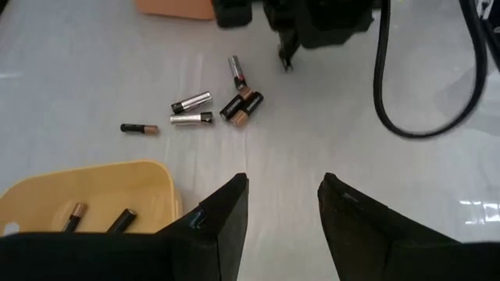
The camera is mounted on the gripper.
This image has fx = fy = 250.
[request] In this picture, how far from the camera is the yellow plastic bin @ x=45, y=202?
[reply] 9 inches.
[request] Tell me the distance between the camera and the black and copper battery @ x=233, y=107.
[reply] 12 inches.
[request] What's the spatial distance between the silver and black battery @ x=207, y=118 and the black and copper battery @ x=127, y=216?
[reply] 5 inches.
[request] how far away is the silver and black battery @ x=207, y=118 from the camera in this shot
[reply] 12 inches.
